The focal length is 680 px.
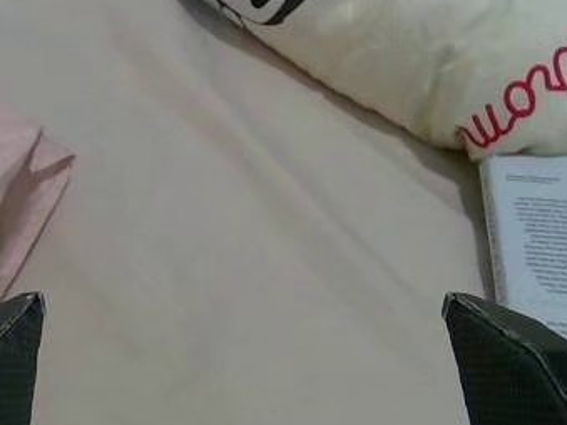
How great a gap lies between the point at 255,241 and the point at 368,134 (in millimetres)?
147

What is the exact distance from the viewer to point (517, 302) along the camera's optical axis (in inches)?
15.03

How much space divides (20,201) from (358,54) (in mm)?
267

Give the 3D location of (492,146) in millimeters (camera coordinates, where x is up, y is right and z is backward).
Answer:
(41, 129, -454)

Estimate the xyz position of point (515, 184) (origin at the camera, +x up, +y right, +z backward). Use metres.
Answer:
(0.016, 0.138, -0.438)

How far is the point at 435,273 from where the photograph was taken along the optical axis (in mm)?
406

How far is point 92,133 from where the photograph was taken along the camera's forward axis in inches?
16.62

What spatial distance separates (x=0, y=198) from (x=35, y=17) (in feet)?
1.002

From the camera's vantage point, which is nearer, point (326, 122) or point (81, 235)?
point (81, 235)

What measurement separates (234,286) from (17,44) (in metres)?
0.259

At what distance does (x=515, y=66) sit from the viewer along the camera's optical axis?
44.5cm

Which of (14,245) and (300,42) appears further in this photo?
(300,42)

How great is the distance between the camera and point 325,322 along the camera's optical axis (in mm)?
359

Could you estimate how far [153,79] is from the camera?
483 mm

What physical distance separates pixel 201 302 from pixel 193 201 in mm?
75

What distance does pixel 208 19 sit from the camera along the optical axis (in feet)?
1.841

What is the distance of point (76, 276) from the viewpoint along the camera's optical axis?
0.335 meters

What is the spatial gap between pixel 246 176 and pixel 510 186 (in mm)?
159

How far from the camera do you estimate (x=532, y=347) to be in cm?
9.3

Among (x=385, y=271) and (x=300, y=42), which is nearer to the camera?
(x=385, y=271)

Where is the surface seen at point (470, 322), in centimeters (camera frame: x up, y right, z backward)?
(-1.7, 2.9, -11.1)
